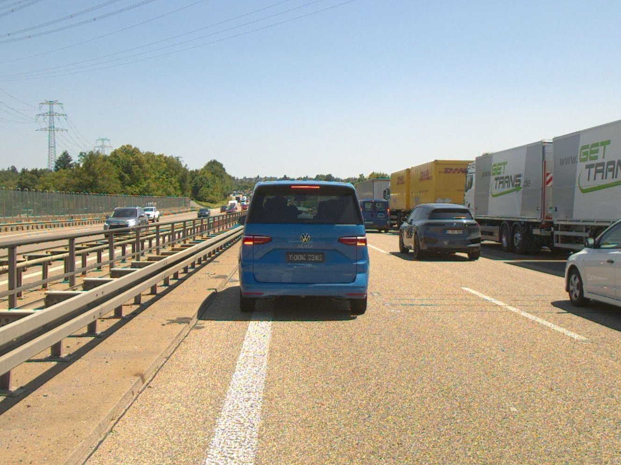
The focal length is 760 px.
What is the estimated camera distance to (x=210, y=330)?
946 centimetres

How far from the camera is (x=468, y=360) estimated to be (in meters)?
7.80

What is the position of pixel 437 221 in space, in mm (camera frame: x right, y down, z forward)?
(3822, -318, 22752)

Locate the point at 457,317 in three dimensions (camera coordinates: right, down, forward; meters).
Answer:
(2.10, 1.16, 10.88)

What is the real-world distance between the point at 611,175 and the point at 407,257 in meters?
7.09

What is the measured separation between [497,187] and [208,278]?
1661cm

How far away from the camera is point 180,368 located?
7233 millimetres

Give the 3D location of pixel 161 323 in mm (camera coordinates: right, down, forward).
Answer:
(-1868, 1090, 9471)

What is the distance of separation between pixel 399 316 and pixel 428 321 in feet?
1.86

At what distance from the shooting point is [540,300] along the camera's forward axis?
42.8 ft

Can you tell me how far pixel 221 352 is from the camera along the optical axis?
8063mm

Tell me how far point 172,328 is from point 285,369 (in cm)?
228

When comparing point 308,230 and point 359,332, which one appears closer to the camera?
point 359,332

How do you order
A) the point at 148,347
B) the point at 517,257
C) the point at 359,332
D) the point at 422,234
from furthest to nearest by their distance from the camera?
1. the point at 517,257
2. the point at 422,234
3. the point at 359,332
4. the point at 148,347

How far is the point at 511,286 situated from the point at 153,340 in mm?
9236

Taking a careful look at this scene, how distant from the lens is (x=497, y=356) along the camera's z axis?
7.98m

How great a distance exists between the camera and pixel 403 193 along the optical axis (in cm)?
5191

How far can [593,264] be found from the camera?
11.7m

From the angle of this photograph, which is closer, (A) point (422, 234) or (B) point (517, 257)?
(A) point (422, 234)

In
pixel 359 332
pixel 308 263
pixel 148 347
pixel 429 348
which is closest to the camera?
pixel 148 347

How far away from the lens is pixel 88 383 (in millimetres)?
6326

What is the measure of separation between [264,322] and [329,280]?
1.04 m
